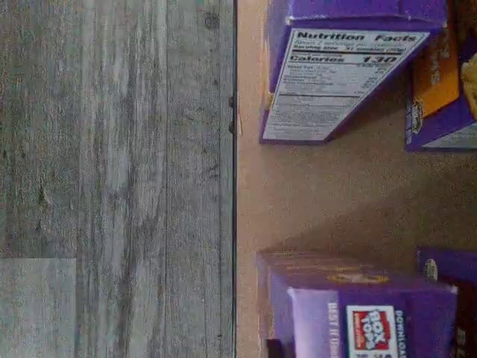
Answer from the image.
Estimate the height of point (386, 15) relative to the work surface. 7.9in
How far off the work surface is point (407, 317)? 8.1in
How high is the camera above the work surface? 12.8in
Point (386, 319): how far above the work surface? 8.1in
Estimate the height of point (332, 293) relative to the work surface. 8.0in
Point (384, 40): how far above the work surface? 7.5in
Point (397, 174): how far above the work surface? 0.0in
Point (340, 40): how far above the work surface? 7.4in
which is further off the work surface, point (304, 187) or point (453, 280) Point (453, 280)
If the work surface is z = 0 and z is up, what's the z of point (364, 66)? 6.5in
